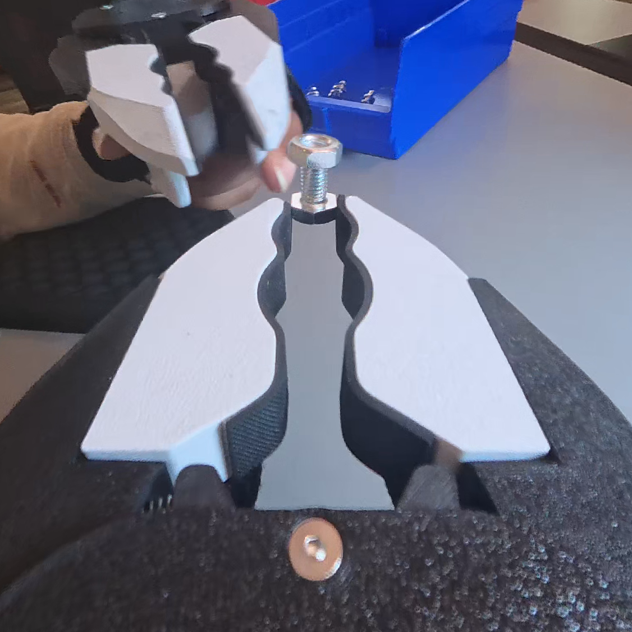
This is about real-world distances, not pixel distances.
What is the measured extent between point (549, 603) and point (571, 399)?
3.2 cm

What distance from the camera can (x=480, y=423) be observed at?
7.1 cm

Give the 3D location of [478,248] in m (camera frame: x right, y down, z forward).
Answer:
(0.103, -0.046, 0.285)

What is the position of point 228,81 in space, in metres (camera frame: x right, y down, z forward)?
(-0.030, -0.082, 0.143)

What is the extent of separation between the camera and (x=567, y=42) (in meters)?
0.493

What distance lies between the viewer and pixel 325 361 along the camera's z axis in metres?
0.247

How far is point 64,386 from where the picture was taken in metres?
0.075

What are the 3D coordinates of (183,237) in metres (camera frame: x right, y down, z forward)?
(-0.093, -0.058, 0.308)

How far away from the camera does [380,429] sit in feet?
0.243

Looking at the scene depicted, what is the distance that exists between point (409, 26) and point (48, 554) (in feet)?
2.104

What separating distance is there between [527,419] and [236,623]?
47 mm

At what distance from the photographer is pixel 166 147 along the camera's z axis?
0.417 ft

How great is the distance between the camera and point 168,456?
6.8 centimetres

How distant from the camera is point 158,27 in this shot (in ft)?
0.582

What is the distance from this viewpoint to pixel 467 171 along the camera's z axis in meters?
0.343
